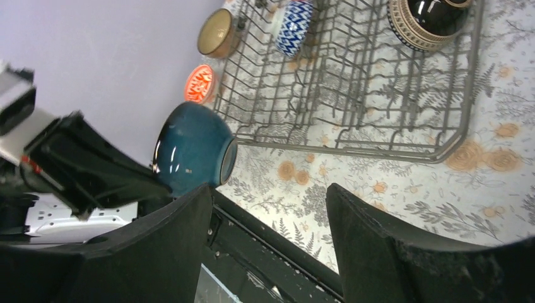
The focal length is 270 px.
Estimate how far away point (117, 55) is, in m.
0.73
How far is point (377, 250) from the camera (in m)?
0.08
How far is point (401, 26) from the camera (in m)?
0.37
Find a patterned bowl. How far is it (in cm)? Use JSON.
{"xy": [292, 16], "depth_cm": 49.8}
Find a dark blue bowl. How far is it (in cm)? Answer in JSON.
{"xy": [195, 151], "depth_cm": 29.6}
